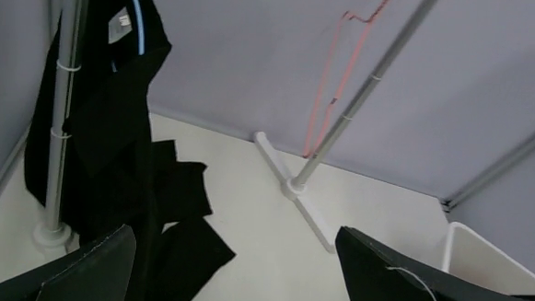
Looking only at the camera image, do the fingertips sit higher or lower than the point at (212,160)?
Lower.

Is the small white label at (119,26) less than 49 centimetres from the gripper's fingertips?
Yes.

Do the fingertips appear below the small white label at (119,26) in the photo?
Yes.

